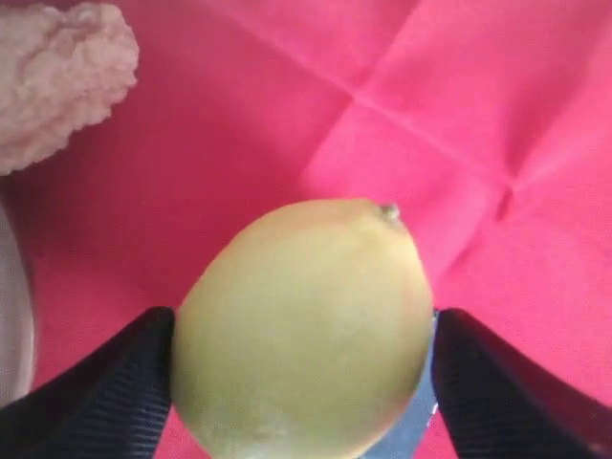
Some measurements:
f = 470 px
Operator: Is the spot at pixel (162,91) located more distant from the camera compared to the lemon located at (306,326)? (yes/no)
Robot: Yes.
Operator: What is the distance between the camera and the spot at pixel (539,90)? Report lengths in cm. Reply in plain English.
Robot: About 13.0cm.
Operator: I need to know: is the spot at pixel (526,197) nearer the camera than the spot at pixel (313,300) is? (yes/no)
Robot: No.
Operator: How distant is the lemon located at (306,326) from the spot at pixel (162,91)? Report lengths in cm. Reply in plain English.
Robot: Around 8.1cm.
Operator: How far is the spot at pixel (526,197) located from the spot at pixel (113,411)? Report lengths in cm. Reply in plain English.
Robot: My estimate is 11.6cm.
